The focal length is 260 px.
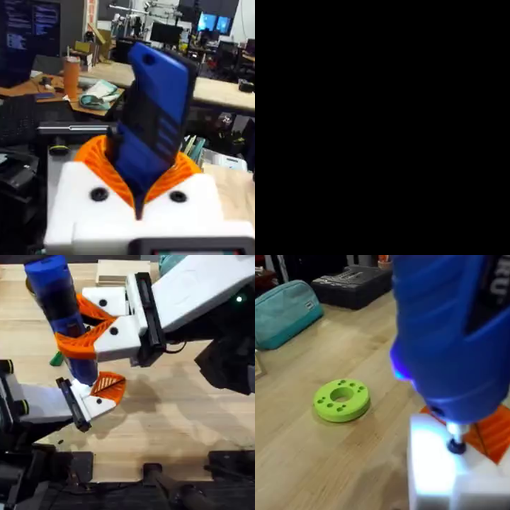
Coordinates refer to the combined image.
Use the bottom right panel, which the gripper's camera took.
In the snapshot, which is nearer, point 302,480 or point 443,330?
point 443,330

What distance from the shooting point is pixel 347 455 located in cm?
35.1

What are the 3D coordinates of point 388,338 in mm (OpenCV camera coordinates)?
(15, -102, 606)

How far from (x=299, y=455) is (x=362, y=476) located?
0.309 ft

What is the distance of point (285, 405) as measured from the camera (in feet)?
1.433

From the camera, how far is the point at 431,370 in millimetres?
109

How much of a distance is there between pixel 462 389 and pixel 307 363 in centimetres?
46.9

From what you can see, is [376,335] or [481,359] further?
[376,335]

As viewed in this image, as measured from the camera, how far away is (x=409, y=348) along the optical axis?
0.366 ft

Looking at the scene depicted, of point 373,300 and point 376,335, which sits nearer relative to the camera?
point 376,335

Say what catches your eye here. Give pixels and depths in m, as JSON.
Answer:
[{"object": "bright green disc", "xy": [342, 400], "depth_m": 0.436}, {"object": "teal pouch", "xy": [280, 305], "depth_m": 0.603}, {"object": "screwdriver", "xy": [465, 333], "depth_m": 0.095}]

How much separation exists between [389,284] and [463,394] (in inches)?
32.11

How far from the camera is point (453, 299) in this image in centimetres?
9.1

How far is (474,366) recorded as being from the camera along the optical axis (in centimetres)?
10.3

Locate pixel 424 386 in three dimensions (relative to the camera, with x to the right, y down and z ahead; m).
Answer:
(0.020, 0.002, 0.120)

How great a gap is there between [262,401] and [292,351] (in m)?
0.164

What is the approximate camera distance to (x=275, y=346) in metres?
0.590

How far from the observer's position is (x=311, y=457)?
13.83 inches
